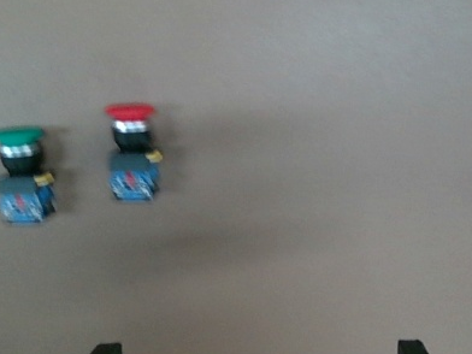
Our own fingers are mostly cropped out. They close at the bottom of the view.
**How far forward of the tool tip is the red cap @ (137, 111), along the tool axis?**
228 millimetres ahead.

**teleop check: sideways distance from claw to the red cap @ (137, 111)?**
Maybe 113 millimetres left.

